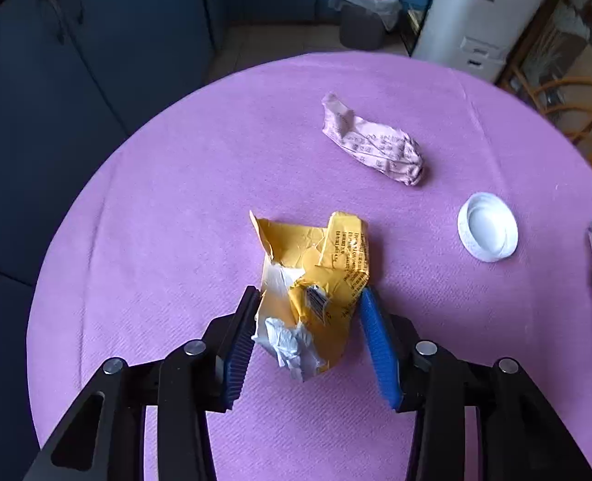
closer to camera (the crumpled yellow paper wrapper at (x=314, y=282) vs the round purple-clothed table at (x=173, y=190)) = the crumpled yellow paper wrapper
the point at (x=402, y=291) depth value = 12.9 cm
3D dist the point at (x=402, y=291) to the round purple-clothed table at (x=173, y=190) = 13.4 cm
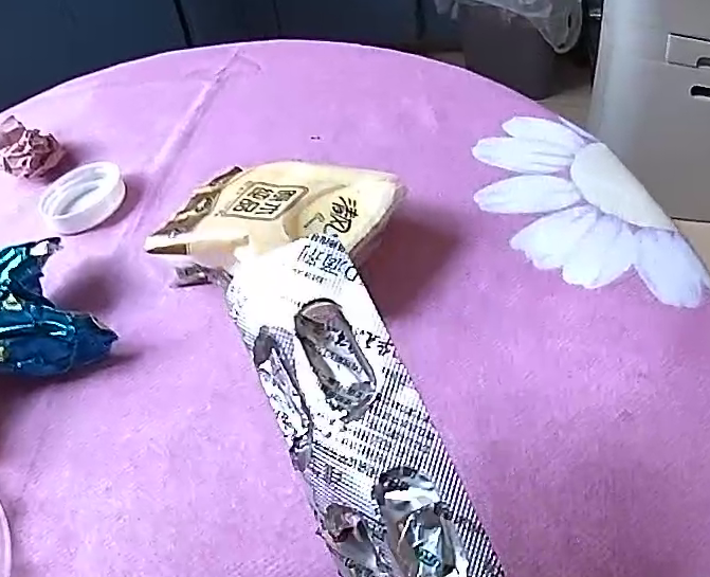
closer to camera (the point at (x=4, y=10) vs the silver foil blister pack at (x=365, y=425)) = the silver foil blister pack at (x=365, y=425)
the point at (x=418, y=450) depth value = 9.9 cm
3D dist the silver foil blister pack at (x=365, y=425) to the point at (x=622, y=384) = 10.2 cm
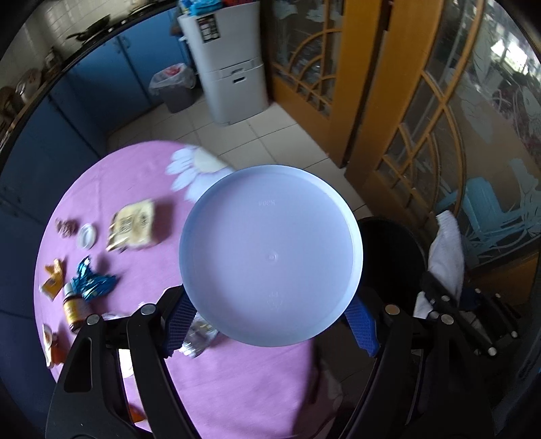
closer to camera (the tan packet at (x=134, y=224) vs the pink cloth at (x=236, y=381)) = the pink cloth
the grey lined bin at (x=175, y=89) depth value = 105.6 cm
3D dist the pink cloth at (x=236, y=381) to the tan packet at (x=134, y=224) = 20.0 cm
